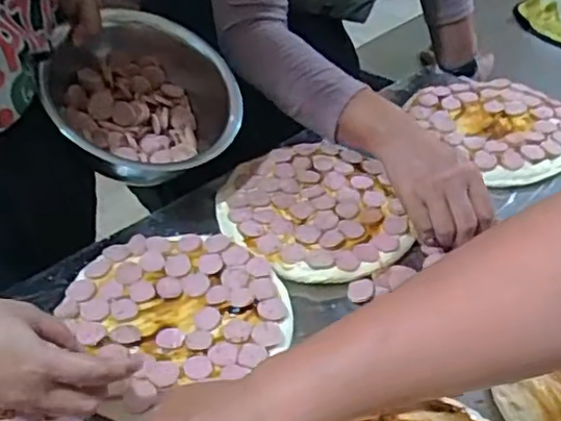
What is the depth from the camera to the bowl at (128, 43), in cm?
65.5
